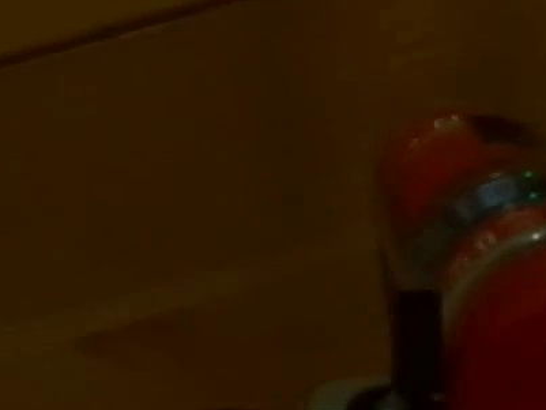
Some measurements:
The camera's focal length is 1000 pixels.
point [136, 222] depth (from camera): 11.4 inches.
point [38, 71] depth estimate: 10.9 inches.
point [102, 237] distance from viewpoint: 11.5 inches.
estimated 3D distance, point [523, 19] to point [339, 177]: 2.7 inches.
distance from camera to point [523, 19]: 10.6 inches.
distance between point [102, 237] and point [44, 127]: 1.4 inches.
